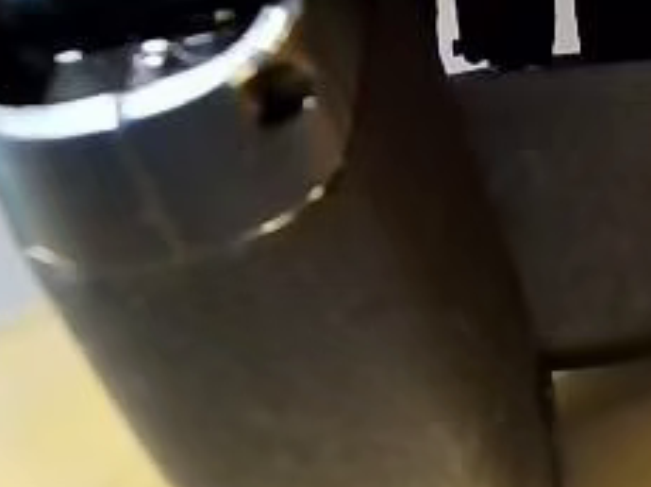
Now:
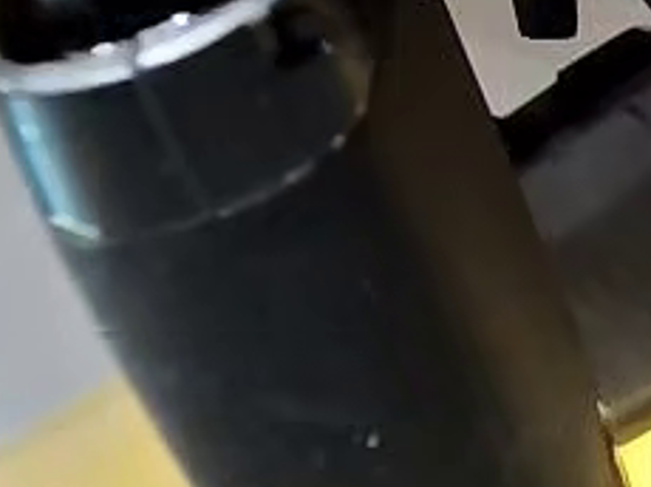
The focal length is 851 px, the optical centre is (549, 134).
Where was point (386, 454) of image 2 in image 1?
on the gripper
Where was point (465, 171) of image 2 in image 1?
on the gripper
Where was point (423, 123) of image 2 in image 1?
on the gripper
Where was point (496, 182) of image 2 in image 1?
on the gripper
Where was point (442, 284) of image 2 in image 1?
on the gripper
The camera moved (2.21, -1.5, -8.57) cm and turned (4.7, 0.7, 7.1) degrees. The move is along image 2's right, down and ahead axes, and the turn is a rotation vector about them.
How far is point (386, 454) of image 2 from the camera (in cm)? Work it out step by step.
Same point in image 1: it moves with the camera, so can't triangulate
Estimated depth ~ 6.4 cm
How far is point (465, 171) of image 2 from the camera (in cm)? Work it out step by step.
Same point in image 1: it moves with the camera, so can't triangulate
Estimated depth ~ 6.5 cm
